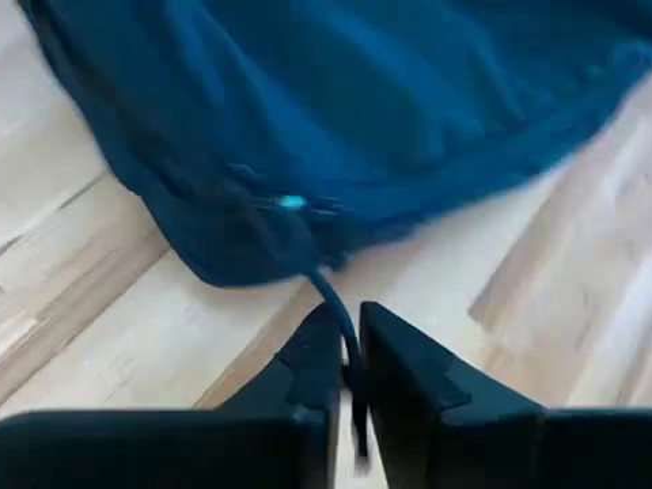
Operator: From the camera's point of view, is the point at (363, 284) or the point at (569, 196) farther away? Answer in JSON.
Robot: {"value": "point at (569, 196)"}
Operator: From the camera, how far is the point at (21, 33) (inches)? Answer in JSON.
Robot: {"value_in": 9.8}
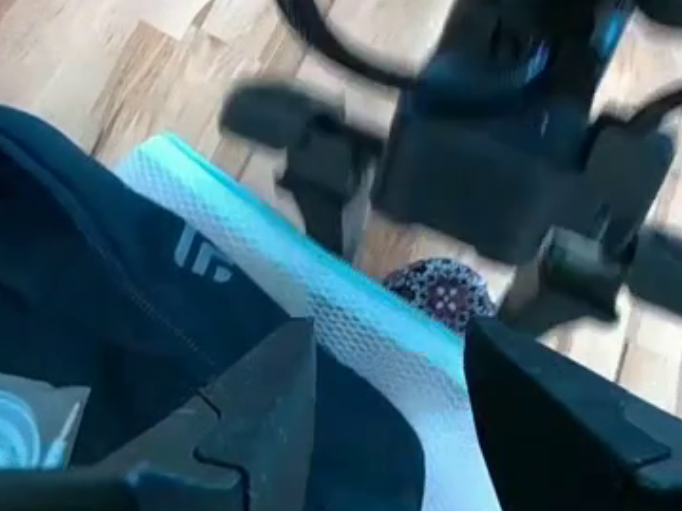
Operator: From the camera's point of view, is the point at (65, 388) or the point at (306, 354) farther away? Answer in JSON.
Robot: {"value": "point at (65, 388)"}
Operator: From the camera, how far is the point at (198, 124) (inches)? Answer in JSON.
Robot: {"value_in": 12.8}
